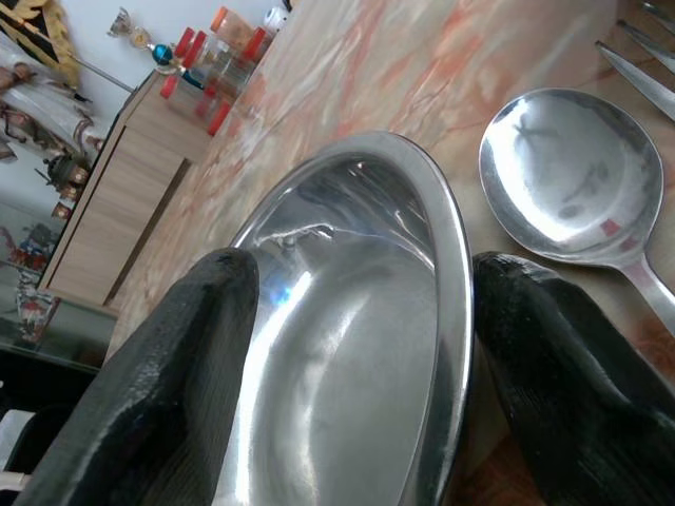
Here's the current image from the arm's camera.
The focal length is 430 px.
depth offset point x=215, y=21 relative to point x=367, y=289	109.8 centimeters
nearer the camera, point x=22, y=85 or point x=421, y=93	Point x=421, y=93
depth at the spoon at pixel x=570, y=179	10.6 centimeters
point x=343, y=57 depth from viewpoint	36.1 centimeters
